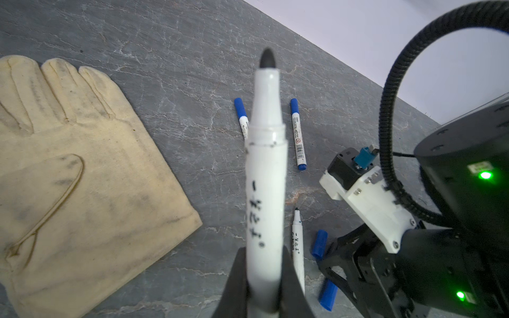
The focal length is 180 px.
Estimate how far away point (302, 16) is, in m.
0.463
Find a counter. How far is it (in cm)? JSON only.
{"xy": [179, 69], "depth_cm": 27.9}
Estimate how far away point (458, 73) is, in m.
0.525
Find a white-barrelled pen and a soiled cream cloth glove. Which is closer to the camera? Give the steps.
White-barrelled pen: at (265, 170), depth ≈ 5.1 cm
Soiled cream cloth glove: at (82, 179), depth ≈ 17.2 cm
Depths: 5.1 < 17.2
Closer: white-barrelled pen
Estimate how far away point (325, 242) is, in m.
0.246
